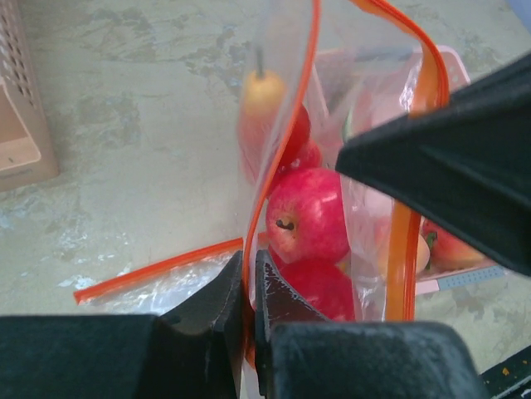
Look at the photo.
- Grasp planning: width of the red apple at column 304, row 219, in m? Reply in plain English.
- 0.064 m
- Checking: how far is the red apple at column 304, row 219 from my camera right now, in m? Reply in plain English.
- Approximately 0.237 m.
